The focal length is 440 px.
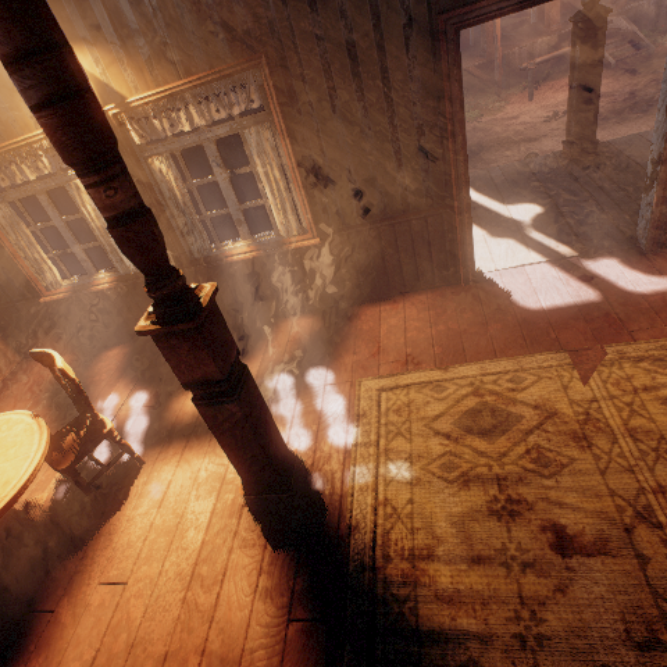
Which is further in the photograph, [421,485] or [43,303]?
[43,303]

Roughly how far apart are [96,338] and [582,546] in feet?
18.7

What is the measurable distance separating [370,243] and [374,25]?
5.83 feet

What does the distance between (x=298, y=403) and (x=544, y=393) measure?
6.44 ft

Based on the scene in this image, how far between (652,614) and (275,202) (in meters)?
4.06

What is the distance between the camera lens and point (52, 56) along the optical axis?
63.8 inches

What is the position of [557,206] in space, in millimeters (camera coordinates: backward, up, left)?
(-5534, 1488, -2649)

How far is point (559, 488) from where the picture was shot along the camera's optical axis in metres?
2.71

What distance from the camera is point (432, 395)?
141 inches

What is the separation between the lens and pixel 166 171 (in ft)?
14.2

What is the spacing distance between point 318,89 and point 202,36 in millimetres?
1014

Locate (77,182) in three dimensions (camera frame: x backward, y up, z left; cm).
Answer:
(-447, 151, 260)

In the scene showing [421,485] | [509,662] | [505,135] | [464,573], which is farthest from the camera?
[505,135]

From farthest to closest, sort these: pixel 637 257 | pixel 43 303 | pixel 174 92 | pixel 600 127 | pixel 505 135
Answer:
pixel 505 135, pixel 600 127, pixel 43 303, pixel 637 257, pixel 174 92

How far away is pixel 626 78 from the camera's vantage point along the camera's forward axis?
12.0 m

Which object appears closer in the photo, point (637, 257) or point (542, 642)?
point (542, 642)

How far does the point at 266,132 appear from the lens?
4.04 meters

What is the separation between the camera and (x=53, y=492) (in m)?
3.75

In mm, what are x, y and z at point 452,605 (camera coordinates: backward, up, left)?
(-2315, -1451, -628)

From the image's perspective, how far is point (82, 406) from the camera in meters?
3.60

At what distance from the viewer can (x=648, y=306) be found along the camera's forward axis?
3.83m

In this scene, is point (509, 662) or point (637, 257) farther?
point (637, 257)

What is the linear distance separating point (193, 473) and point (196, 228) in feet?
8.25
